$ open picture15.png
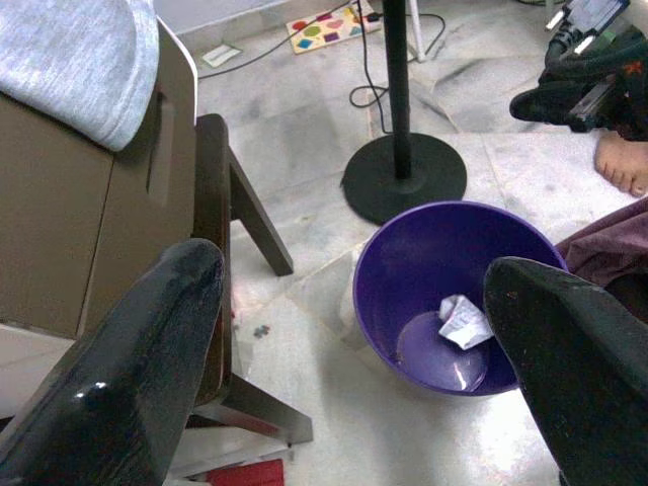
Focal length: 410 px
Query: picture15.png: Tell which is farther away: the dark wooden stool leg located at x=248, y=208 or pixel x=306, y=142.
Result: Pixel x=306, y=142
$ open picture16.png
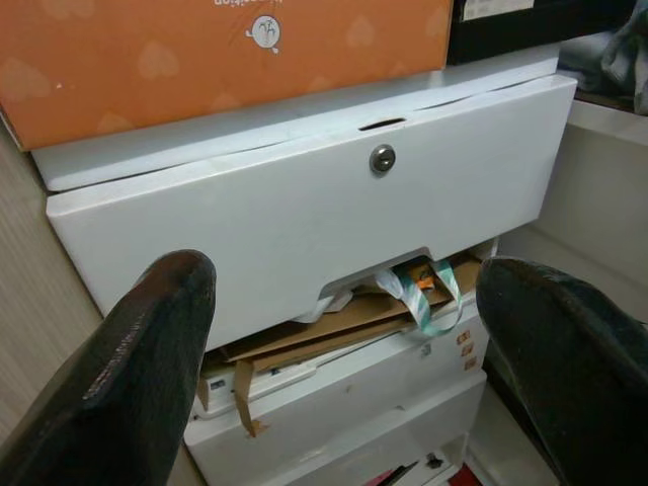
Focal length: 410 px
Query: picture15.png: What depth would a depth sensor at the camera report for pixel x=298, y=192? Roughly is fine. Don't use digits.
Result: Forty inches
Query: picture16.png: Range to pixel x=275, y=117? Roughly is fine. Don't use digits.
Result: Ten inches
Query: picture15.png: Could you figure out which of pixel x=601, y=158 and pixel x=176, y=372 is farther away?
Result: Pixel x=601, y=158
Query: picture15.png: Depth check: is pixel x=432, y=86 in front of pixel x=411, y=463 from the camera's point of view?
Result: No
